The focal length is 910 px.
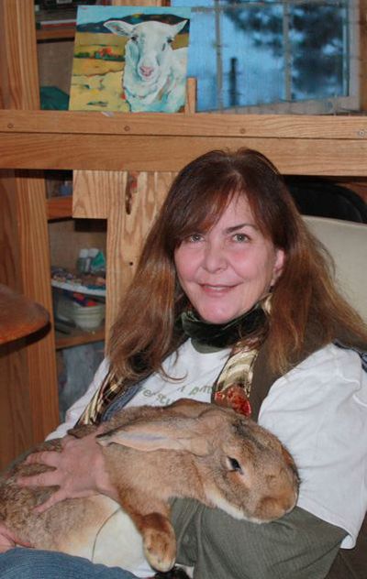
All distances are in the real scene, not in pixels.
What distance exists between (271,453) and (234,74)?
1.39m

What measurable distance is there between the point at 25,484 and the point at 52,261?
2.08 metres

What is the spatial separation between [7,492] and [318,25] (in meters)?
1.66

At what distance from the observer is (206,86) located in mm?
2887

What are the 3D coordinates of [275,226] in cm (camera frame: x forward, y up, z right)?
(226, 16, 23)

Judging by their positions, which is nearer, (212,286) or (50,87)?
(212,286)

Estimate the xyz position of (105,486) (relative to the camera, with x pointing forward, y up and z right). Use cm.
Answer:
(207, -45, -18)

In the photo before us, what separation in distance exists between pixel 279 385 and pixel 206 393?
282 millimetres

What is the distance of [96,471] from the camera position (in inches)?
82.8

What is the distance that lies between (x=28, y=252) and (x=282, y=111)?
1333 millimetres

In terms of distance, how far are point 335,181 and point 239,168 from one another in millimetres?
1220

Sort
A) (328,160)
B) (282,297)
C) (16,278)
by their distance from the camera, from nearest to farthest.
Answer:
(282,297) → (328,160) → (16,278)

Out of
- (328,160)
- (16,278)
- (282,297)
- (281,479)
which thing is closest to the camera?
(281,479)

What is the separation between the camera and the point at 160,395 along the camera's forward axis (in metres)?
2.35

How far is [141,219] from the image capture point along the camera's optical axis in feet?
9.62

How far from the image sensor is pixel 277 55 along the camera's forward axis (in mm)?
2807

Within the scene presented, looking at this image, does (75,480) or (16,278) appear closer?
(75,480)

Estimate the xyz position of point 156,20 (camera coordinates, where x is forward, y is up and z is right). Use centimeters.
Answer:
(284, 84, -8)

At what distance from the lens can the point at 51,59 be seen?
3934mm

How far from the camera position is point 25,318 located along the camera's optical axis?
2418mm

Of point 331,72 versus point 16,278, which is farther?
point 16,278

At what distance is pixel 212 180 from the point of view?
2283 mm

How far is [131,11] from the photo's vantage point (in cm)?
287
